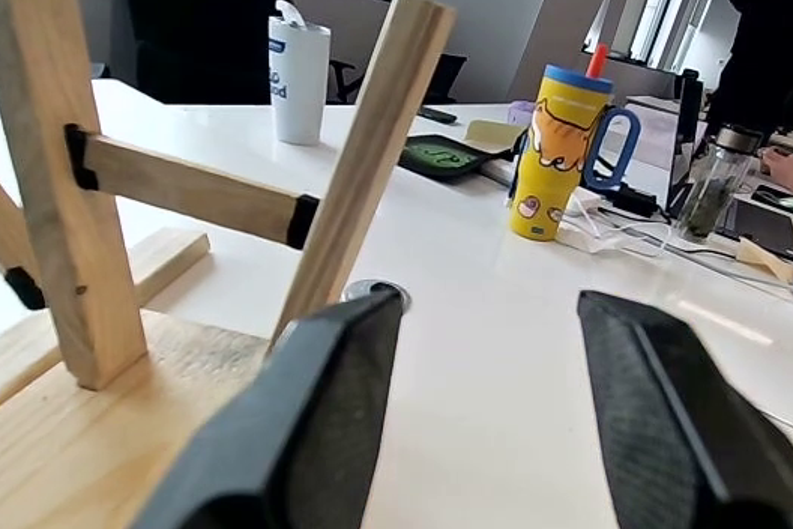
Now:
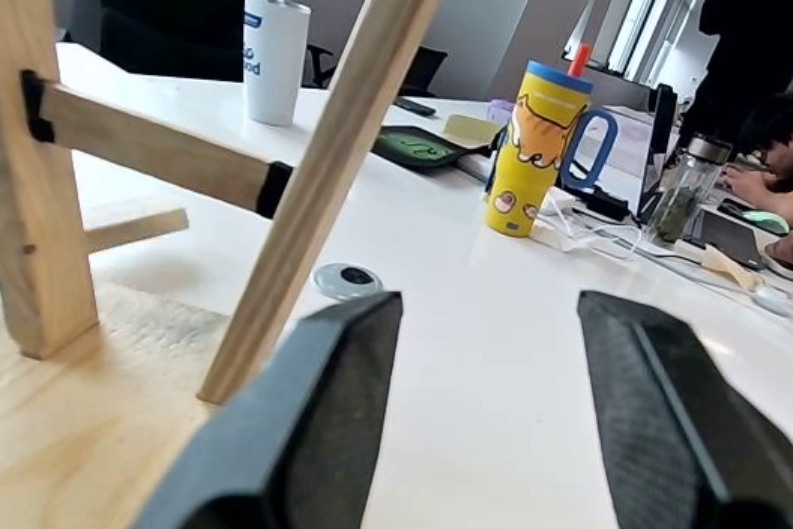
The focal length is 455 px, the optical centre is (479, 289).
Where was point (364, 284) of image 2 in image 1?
hidden
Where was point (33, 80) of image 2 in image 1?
[76, 133]
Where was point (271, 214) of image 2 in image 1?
[300, 245]
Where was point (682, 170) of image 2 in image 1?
[711, 161]
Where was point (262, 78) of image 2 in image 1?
[288, 101]
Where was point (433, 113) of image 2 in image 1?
[454, 120]
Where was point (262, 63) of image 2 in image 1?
[287, 87]
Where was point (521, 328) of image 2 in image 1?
[550, 335]
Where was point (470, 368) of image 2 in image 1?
[500, 379]
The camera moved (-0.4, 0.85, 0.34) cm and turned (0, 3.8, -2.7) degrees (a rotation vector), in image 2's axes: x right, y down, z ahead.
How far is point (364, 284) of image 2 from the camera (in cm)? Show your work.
Same point in image 1: hidden, so can't triangulate
Depth: about 38.8 cm
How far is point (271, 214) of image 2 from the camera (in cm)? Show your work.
Same point in image 1: (300, 245)
Lens distortion: small
Without the rotation = (300, 245) rotated by (0, -3.8, 2.7) degrees = (267, 234)
Parallax in y = 234 - 214 = 20 px
Pixels from centre = 234 - 289 = -55 px
Depth = (focal length * move down - pixels from centre * move ahead) / parallax = (455 * 0.85 - (-55) * 0.34) / 20 = (386.75 - (-18.7)) / 20 = 405.45 / 20 = 20.3 cm
